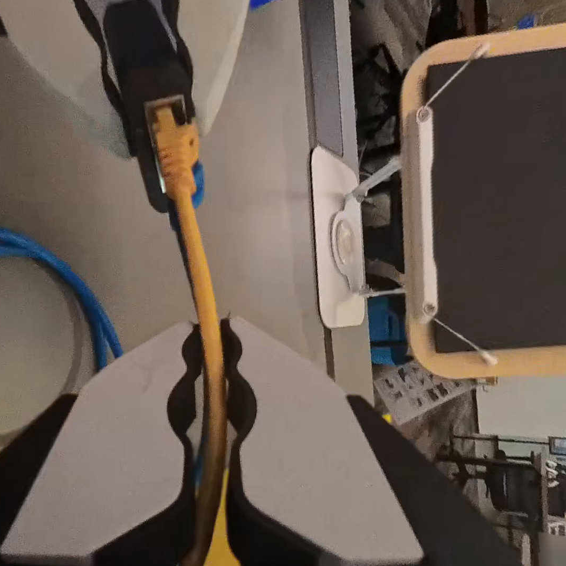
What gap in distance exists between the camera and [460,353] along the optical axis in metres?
0.48

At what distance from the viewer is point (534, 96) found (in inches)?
19.66

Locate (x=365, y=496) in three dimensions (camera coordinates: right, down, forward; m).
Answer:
(0.014, 0.037, 0.070)

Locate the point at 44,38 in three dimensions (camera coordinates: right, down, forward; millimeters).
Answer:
(-69, -67, 124)

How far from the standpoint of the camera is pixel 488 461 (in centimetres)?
414.4

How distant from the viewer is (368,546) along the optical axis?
0.06 m

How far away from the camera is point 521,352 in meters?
0.48

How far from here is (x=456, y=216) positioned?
0.48m

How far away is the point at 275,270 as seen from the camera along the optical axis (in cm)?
46.4

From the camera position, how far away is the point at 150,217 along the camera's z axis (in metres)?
0.31

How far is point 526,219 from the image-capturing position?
48.9 cm

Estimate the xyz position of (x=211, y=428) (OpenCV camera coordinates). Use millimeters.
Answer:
(-18, 36, 98)
